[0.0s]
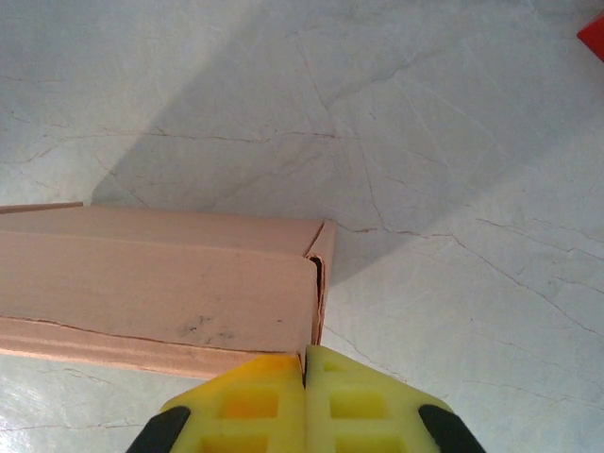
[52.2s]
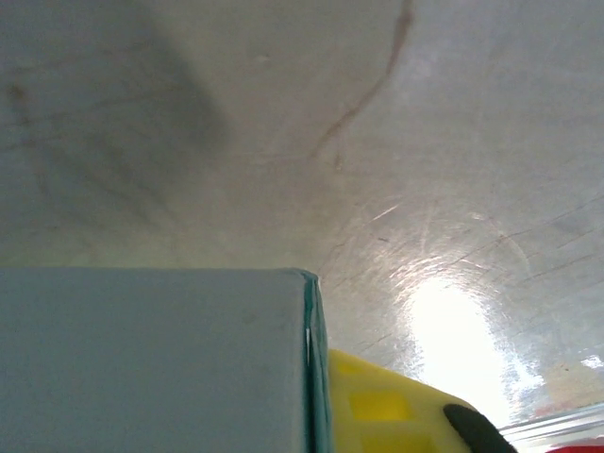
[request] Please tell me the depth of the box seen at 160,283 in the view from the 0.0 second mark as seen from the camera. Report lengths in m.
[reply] 0.11
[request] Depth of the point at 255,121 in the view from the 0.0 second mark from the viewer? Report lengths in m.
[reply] 0.20
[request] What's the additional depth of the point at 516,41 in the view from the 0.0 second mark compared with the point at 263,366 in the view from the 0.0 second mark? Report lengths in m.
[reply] 0.10
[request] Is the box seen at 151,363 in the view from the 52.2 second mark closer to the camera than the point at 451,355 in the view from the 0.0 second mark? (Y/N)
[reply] Y
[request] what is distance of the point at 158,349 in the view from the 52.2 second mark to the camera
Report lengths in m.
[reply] 0.06
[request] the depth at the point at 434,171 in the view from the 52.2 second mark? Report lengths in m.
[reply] 0.07
